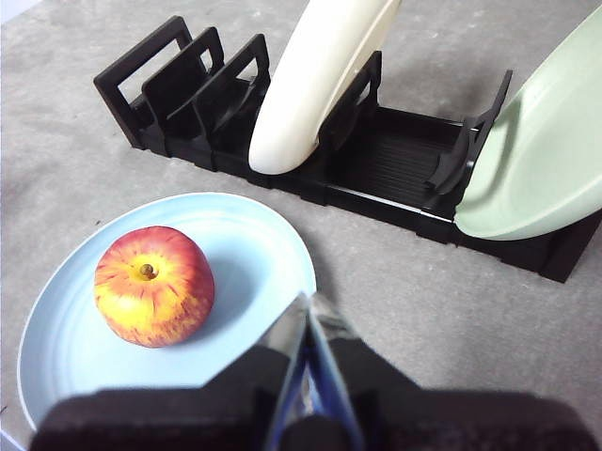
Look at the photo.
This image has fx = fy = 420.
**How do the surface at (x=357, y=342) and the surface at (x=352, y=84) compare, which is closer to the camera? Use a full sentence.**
In this photo, of the surface at (x=357, y=342) and the surface at (x=352, y=84), the one closer to the camera is the surface at (x=357, y=342).

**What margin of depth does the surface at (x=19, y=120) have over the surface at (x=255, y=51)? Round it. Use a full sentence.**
Along the optical axis, the surface at (x=19, y=120) is offset behind the surface at (x=255, y=51) by 10 centimeters.

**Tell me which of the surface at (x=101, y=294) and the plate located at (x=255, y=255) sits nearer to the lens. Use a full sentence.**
Between the plate located at (x=255, y=255) and the surface at (x=101, y=294), the nearer to the camera turns out to be the surface at (x=101, y=294).

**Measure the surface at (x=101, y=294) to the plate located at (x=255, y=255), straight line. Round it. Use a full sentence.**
The surface at (x=101, y=294) and the plate located at (x=255, y=255) sit about 11 centimeters from each other.

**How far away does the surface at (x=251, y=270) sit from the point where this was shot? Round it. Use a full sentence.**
The photo places the surface at (x=251, y=270) at a depth of 31 centimeters.

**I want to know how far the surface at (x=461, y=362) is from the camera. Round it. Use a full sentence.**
Relative to the camera, the surface at (x=461, y=362) sits at a depth of 26 centimeters.

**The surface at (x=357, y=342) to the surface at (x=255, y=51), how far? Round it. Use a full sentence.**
Between the surface at (x=357, y=342) and the surface at (x=255, y=51), the distance is 34 centimeters.

